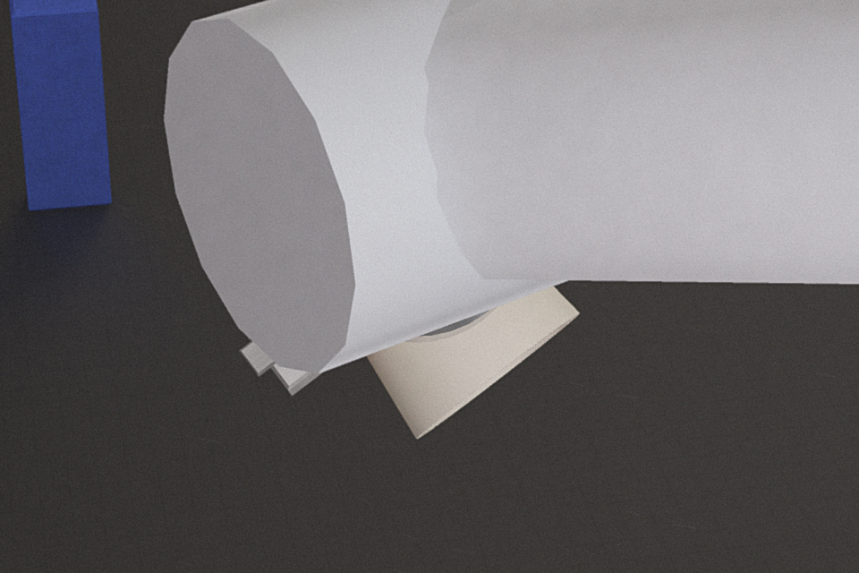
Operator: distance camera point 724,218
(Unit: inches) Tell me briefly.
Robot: Around 17.7 in.
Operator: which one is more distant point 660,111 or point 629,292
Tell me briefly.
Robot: That's point 629,292.
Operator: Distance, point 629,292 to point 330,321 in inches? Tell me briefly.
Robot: About 85.1 in, straight-line.
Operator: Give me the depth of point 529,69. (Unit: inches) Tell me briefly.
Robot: I'd estimate 18.9 in.
